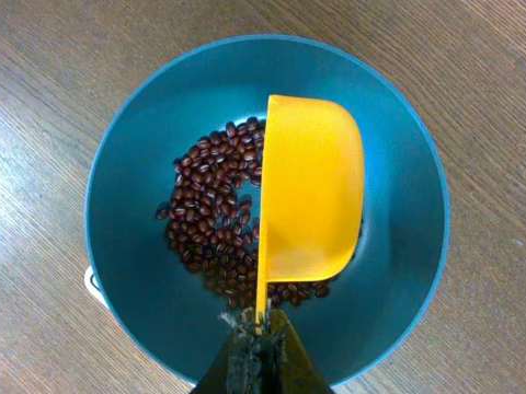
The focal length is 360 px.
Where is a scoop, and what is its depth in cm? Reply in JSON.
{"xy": [310, 203], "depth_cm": 10.3}
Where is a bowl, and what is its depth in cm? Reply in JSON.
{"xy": [128, 187], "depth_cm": 18.8}
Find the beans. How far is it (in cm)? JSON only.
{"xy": [207, 223], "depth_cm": 22.2}
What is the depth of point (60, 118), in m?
0.275
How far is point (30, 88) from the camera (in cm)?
27.7
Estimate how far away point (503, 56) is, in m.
0.254
